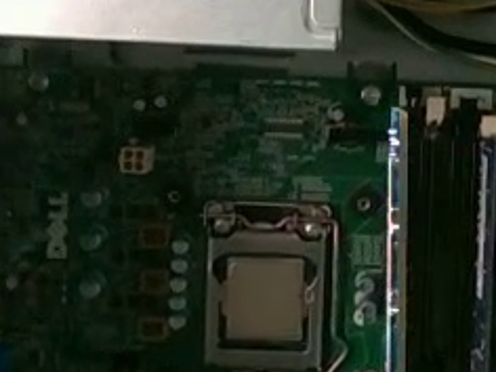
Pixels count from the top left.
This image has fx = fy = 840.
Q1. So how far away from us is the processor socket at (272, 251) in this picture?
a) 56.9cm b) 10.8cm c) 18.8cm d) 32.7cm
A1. d

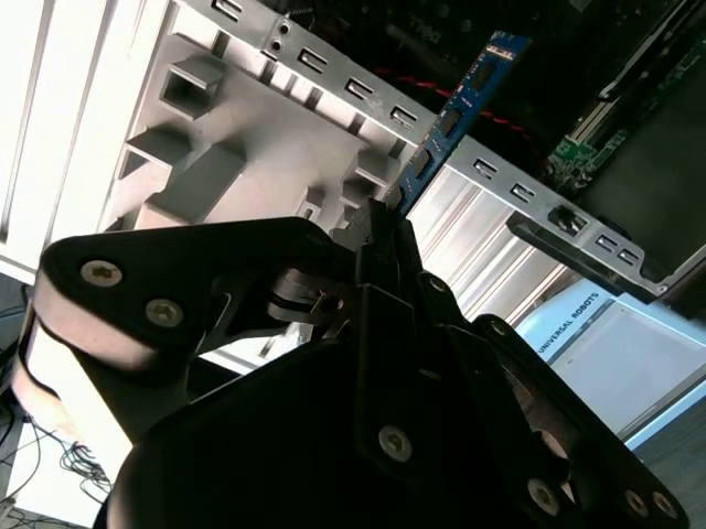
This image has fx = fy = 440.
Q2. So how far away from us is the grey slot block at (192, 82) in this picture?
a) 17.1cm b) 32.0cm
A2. b

